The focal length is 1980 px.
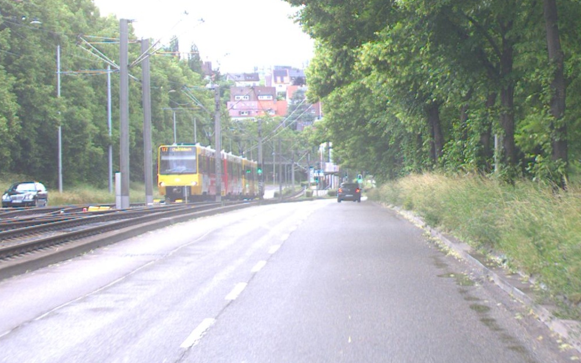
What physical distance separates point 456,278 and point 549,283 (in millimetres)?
3406

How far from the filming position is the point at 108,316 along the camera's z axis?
1903 centimetres

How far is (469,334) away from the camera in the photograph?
17.2m

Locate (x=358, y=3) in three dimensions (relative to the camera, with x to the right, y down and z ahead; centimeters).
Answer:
(152, -392, 4398)

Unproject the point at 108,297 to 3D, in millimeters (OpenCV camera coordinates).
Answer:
(-1983, 1250, 21659)

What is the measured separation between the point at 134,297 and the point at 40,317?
9.64 ft

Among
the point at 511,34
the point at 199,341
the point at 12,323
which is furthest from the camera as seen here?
the point at 511,34

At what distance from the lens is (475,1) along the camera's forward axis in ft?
123

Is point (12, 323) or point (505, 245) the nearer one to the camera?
point (12, 323)

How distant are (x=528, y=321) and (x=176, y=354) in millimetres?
4906

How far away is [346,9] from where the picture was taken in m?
44.7

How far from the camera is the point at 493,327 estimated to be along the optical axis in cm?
1807

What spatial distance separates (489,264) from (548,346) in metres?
12.4

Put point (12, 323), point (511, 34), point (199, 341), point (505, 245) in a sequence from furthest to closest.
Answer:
point (511, 34), point (505, 245), point (12, 323), point (199, 341)

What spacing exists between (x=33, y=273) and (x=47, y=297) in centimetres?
464

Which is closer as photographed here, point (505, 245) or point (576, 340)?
point (576, 340)

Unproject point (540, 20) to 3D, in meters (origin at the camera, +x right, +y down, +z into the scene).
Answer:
(5.32, -3.41, 42.12)

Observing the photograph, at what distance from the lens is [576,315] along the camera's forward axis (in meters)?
17.7

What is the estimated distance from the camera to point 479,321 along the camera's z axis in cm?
1868

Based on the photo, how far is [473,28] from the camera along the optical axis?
142ft

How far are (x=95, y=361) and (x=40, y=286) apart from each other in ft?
29.2

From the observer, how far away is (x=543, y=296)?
66.8 feet
